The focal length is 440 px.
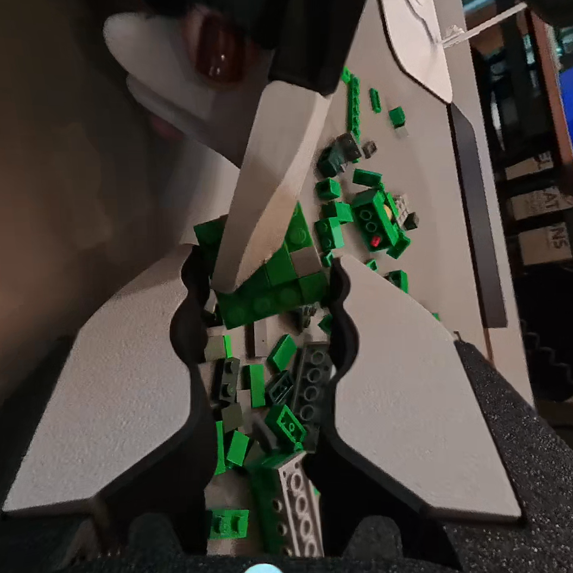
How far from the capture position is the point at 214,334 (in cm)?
15.5

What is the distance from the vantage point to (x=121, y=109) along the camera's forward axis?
141mm

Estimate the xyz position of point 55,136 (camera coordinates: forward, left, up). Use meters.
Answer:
(0.122, 0.066, 0.043)

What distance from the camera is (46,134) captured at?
0.393 feet

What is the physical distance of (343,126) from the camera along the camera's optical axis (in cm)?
27.2

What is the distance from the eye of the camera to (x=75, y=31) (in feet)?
0.436

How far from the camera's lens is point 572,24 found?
0.157m

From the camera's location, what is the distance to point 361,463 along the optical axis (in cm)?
6.8

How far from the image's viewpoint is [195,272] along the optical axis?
4.78 inches

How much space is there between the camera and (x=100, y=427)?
0.234 ft

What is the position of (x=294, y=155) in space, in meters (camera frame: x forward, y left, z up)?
(0.103, -0.001, 0.030)

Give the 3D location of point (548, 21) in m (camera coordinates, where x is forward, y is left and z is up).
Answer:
(0.161, -0.092, 0.094)
